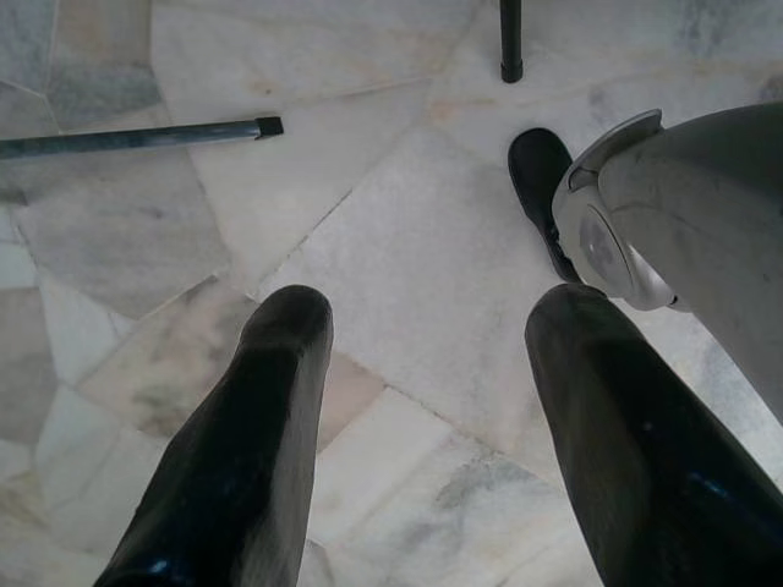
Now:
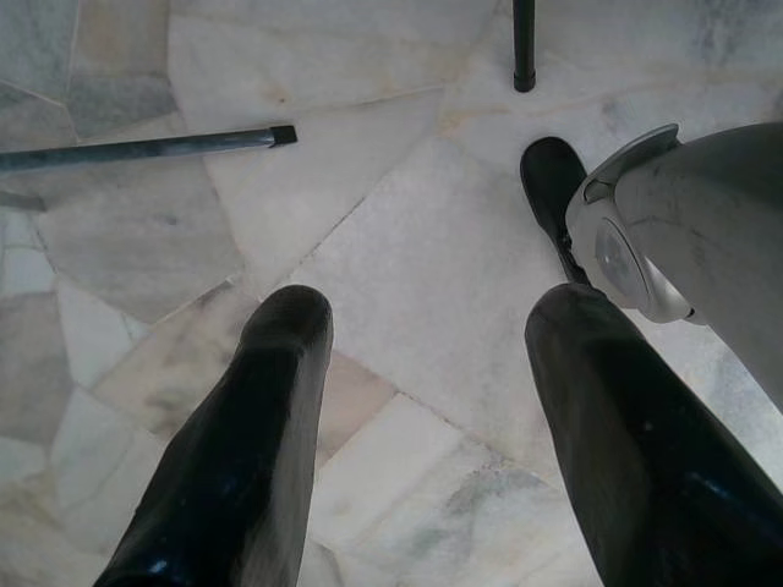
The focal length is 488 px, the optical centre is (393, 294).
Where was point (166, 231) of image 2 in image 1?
[152, 225]
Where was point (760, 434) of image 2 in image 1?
[746, 424]
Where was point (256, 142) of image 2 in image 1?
[242, 133]
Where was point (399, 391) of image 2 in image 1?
[388, 385]
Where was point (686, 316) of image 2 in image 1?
[670, 303]
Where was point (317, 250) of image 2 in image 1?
[304, 243]
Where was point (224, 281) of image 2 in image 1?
[210, 276]
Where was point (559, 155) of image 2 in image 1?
[547, 146]
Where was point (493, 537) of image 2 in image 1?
[483, 530]
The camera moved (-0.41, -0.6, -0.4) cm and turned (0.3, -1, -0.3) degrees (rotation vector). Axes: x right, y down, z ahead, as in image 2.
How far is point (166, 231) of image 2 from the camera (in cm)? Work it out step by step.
Same point in image 1: (152, 225)
Lens distortion: small
Without the rotation = (152, 225) rotated by (-0.3, 1, 0.3) degrees = (163, 227)
Shift in y = 227 - 231 = -4 px, too small to triangulate
Depth by eye ≈ 66.4 cm
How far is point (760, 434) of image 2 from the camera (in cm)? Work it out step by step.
Same point in image 1: (746, 424)
Lens distortion: small
Without the rotation = (746, 424) rotated by (-0.3, 1, 0.3) degrees = (759, 430)
Shift in y = 430 - 434 = -4 px, too small to triangulate
Depth by eye ≈ 59.6 cm
